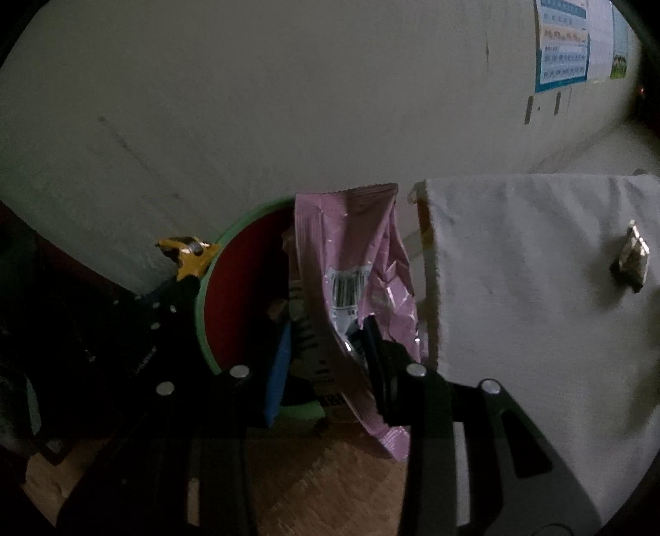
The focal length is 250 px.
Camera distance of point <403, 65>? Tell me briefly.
The distance between the lens and point <403, 65> is 282 millimetres.
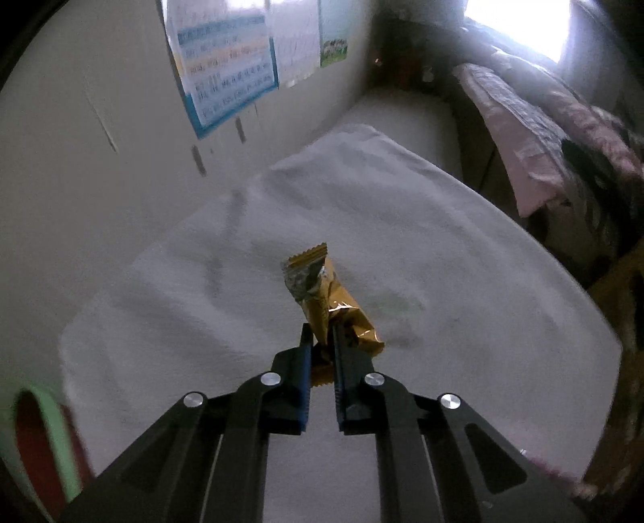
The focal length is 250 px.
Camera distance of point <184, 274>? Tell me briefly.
The distance between the lens and point <184, 274> is 211 millimetres.
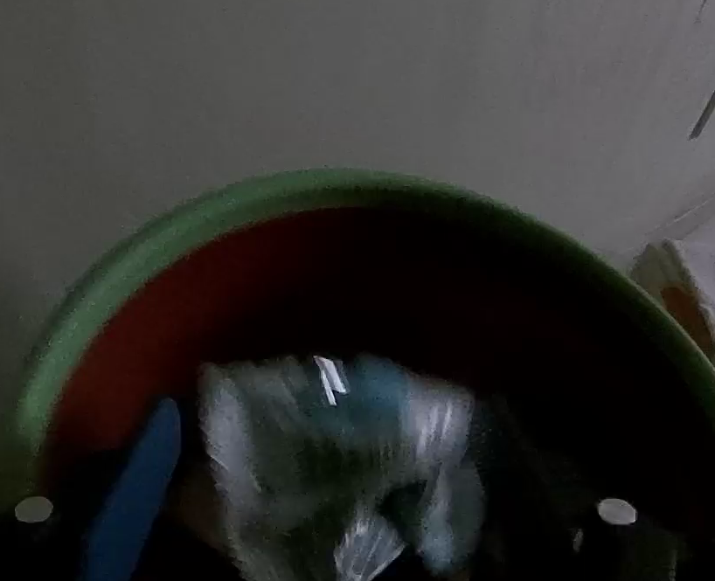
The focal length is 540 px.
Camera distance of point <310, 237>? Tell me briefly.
The distance between the lens and point <310, 237> is 184 millimetres.
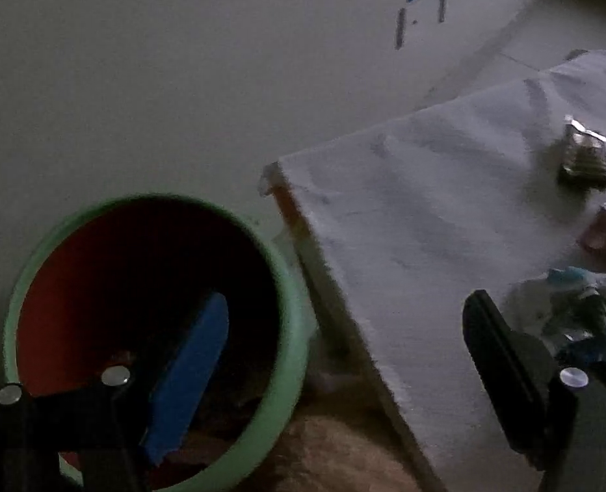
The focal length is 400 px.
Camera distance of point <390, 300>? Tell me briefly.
The distance between the lens and point <390, 300> is 271 millimetres.
